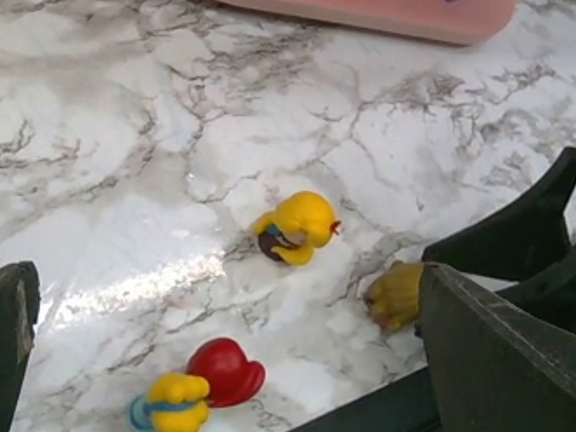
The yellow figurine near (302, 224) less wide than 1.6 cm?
Nope
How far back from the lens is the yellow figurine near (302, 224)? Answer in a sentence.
From where the picture was taken, the yellow figurine near (302, 224) is about 39.6 cm away.
